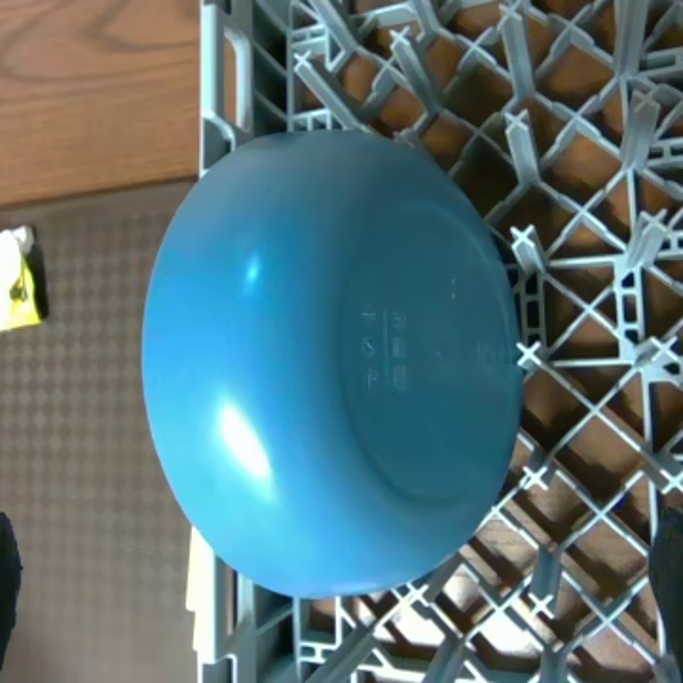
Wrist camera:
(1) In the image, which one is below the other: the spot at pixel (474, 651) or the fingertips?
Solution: The spot at pixel (474, 651)
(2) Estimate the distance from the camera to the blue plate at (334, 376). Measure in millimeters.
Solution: Around 197 mm
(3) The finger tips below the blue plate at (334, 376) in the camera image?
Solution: Yes
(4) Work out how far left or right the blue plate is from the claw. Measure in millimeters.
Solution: Left: 2 mm
